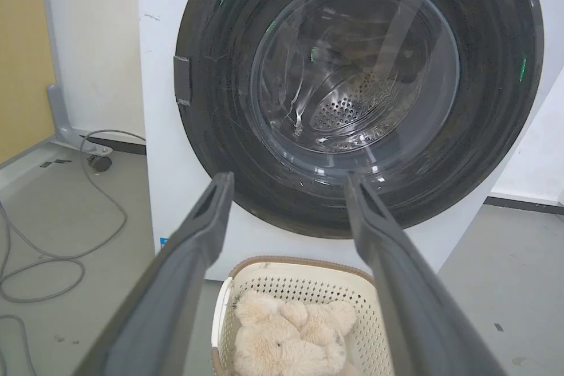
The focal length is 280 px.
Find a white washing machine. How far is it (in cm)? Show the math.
Position in the image: (356, 68)
Edge pixels: (145, 122), (529, 122)
Size in the image = 529 - 145 = 384 px
Real size: about 57.4 cm
Depth = focal length * real size / size in the image = 280 * 57.4 / 384 = 41.9 cm
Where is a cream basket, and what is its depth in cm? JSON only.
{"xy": [295, 278], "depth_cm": 57.6}
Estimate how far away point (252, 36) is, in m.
0.382
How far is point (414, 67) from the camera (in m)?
0.439
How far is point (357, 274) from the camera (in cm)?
57.1
